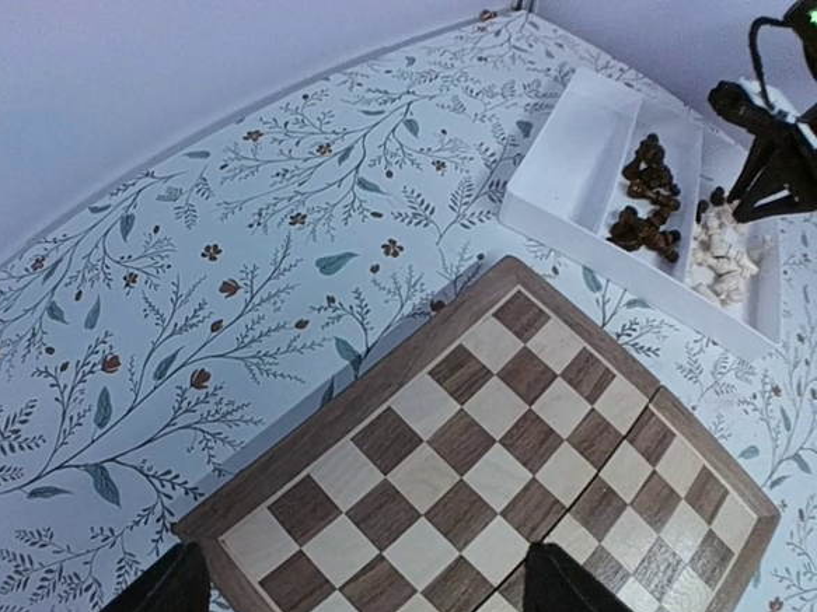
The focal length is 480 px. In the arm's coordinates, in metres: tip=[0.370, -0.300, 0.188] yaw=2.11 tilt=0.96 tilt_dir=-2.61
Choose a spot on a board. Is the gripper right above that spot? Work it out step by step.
Board: at (370, 542)
Going straight down, the gripper lands at: (363, 573)
Offset right in the image ≈ 0.003 m
Offset up in the image ≈ 0.017 m
Image right, in the arm's axes = (cos(yaw), sin(yaw)) = (cos(2.11), sin(2.11)) = (-0.513, 0.858)
Image up, in the arm's axes = (-sin(yaw), cos(yaw)) = (-0.858, -0.513)
Move = offset right · image right + offset up · image up = 0.003 · (-0.513, 0.858) + 0.017 · (-0.858, -0.513) = (-0.016, -0.006) m
Target = tip + move = (0.370, -0.300) + (-0.016, -0.006) = (0.354, -0.306) m
Length of the move = √((-0.016)² + (-0.006)²) = 0.017 m
Lined up (within 0.02 m)? 0.017 < 0.02, so yes
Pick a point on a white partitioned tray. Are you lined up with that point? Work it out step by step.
White partitioned tray: at (566, 196)
Going straight down, the gripper lands at: (363, 573)
Offset right in the image ≈ 0.181 m
Offset up in the image ≈ 0.295 m
Image right, in the arm's axes = (cos(yaw), sin(yaw)) = (cos(2.11), sin(2.11)) = (-0.513, 0.858)
Image up, in the arm's axes = (-sin(yaw), cos(yaw)) = (-0.858, -0.513)
Move = offset right · image right + offset up · image up = 0.181 · (-0.513, 0.858) + 0.295 · (-0.858, -0.513) = (-0.346, 0.004) m
Target = tip + move = (0.370, -0.300) + (-0.346, 0.004) = (0.024, -0.296) m
Length of the move = √((-0.346)² + 0.004²) = 0.346 m
Lined up (within 0.02 m)? 0.346 ≥ 0.02, so no
